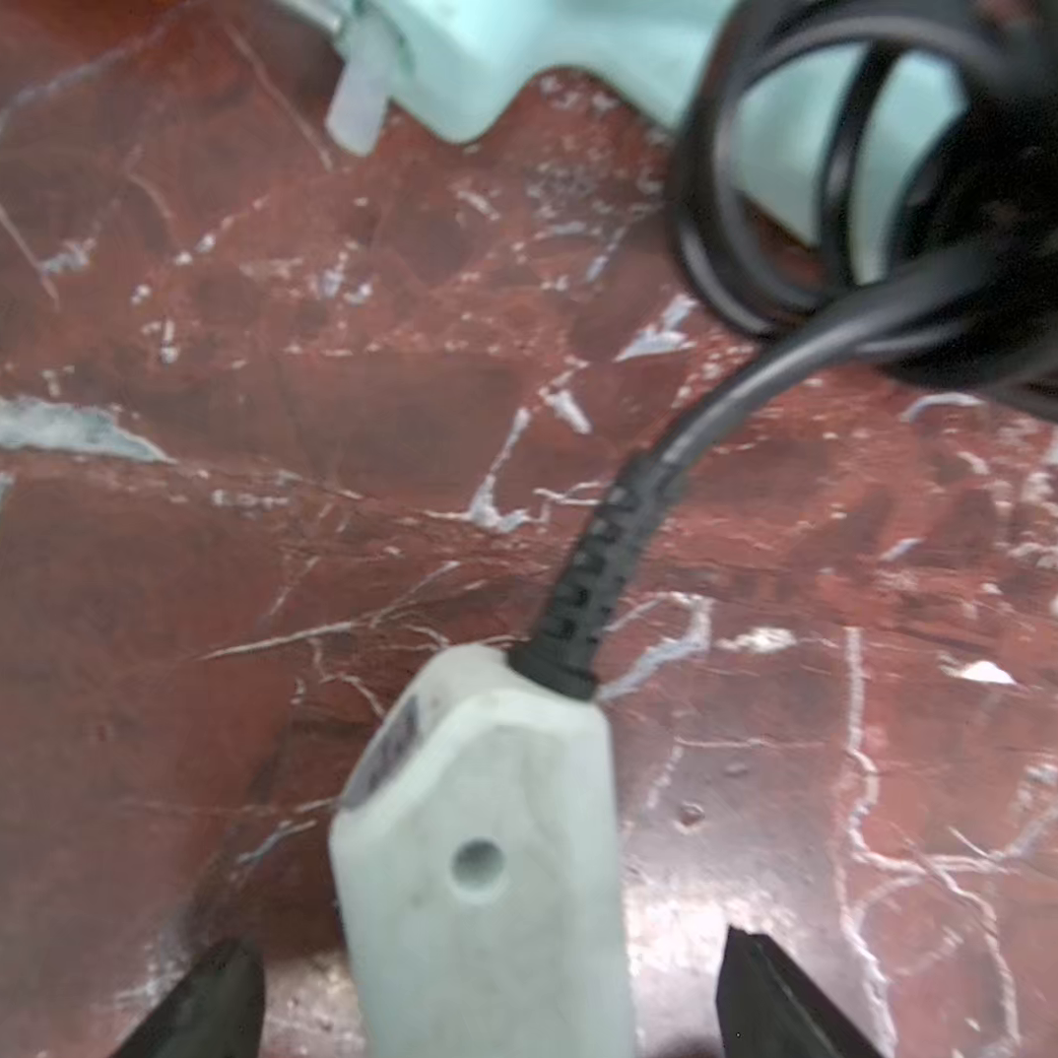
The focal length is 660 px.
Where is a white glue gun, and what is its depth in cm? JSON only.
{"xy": [498, 1022], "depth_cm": 7.5}
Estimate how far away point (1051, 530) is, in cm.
13.8
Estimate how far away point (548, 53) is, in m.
0.098
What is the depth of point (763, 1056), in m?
0.081
